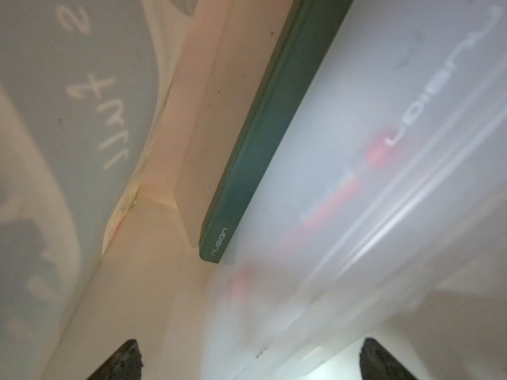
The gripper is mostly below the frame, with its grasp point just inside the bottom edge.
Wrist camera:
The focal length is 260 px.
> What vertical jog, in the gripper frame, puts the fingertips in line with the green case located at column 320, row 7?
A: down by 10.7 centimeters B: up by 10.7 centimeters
B
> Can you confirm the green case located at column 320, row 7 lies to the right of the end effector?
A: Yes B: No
A
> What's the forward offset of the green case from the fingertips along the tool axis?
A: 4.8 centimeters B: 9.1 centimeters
A
